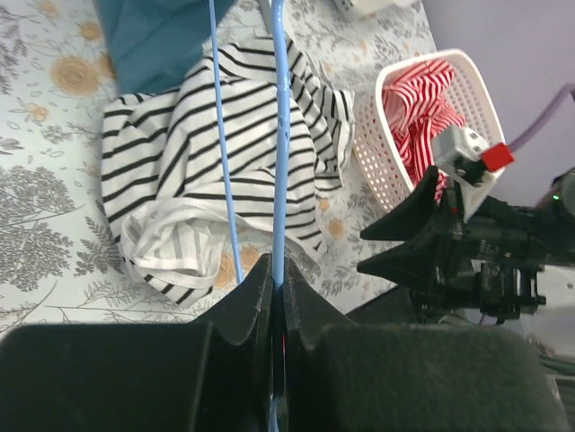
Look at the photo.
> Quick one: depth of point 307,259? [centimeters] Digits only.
46.1
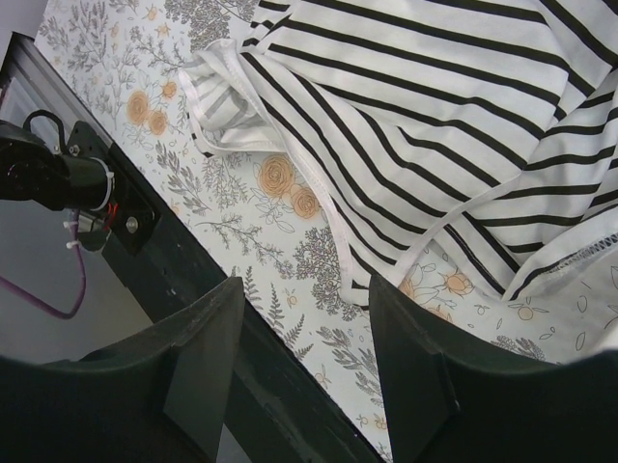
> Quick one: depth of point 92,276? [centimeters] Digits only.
50.5
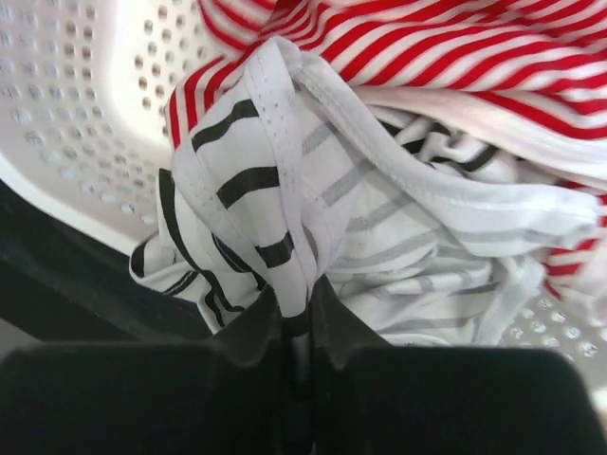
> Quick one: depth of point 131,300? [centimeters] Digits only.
29.2
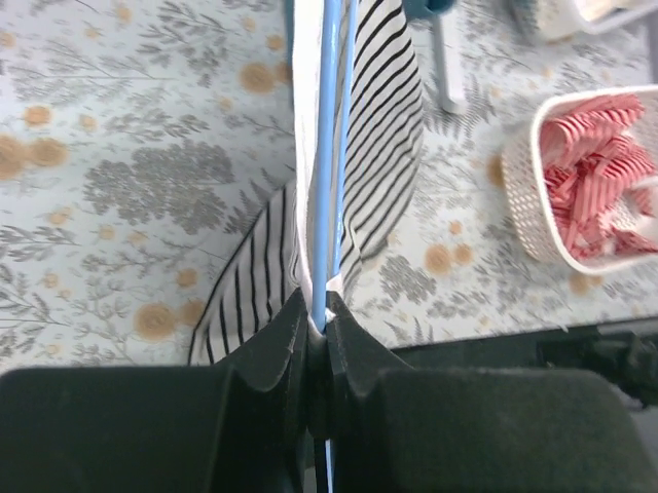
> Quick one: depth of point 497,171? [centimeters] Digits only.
59.1
